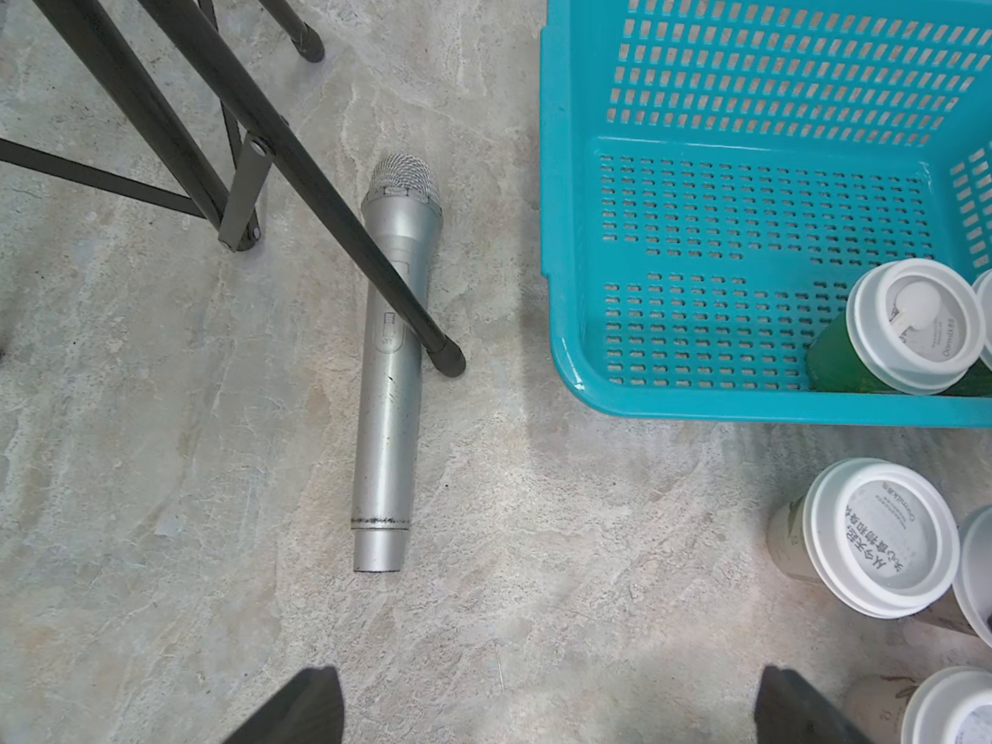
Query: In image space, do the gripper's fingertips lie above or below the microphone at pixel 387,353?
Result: Below
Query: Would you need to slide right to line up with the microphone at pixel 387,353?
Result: Nope
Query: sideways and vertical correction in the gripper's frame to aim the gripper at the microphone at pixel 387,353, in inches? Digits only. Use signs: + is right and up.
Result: [-3.7, -1.1]
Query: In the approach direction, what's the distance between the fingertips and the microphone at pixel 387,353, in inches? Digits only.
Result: 8.2
